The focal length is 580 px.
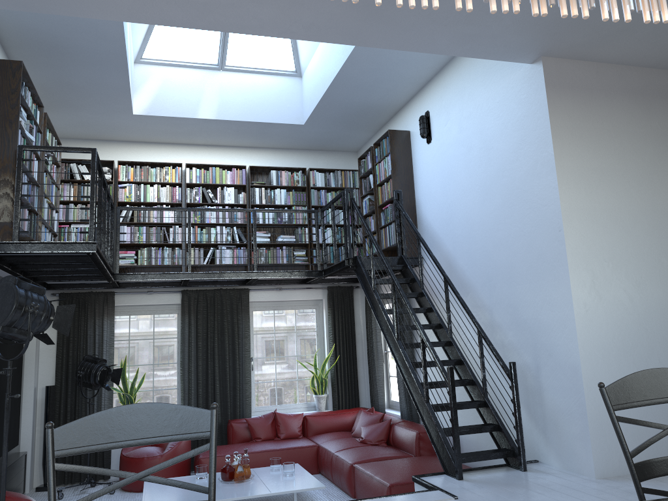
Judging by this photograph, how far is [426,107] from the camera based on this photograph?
6873 mm

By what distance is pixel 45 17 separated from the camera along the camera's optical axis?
5115 mm

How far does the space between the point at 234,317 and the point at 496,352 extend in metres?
4.22

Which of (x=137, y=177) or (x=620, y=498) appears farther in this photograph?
(x=137, y=177)

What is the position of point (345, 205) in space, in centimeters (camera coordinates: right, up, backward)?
(13, 25, -682)

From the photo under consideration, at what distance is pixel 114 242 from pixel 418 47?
526 centimetres

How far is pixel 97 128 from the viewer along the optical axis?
7.73 m

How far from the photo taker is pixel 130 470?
21.9 feet

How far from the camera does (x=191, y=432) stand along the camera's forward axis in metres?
1.46

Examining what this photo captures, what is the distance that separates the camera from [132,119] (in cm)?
746

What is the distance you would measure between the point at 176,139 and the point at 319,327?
3.45 meters

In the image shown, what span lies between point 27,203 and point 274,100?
358cm

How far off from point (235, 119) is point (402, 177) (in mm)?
2367

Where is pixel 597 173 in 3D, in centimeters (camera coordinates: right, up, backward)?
(216, 44, -473)

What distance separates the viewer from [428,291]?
22.2 feet

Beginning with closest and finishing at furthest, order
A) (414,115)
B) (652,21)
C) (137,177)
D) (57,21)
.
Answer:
1. (652,21)
2. (57,21)
3. (414,115)
4. (137,177)

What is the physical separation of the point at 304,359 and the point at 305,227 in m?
1.96

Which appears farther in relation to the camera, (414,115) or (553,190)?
(414,115)

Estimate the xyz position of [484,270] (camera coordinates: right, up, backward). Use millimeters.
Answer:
(1462, -419, -5622)

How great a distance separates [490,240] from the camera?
5527 mm

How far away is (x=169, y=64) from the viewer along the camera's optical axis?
755 cm

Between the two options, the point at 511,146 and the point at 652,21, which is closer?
the point at 652,21

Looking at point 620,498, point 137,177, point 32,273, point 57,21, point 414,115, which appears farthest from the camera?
point 137,177
